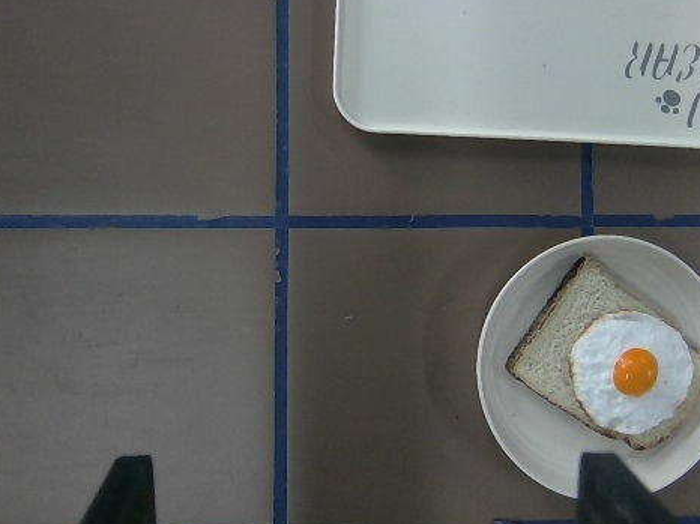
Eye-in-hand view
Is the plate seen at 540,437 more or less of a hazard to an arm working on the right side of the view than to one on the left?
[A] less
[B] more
B
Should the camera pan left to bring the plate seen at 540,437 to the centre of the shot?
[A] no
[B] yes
A
